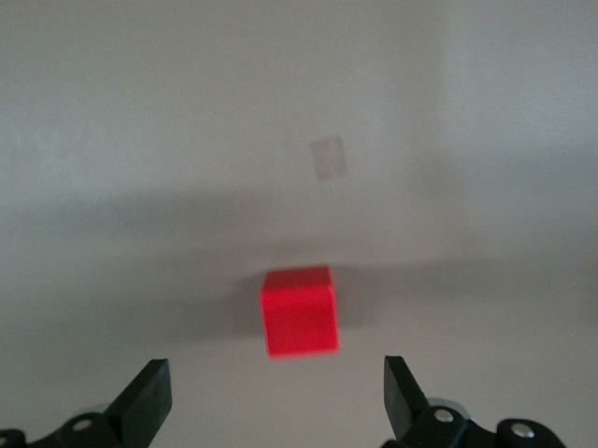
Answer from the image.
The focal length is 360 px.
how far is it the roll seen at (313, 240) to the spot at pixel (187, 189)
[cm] I can't spot any roll.
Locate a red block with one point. (299, 310)
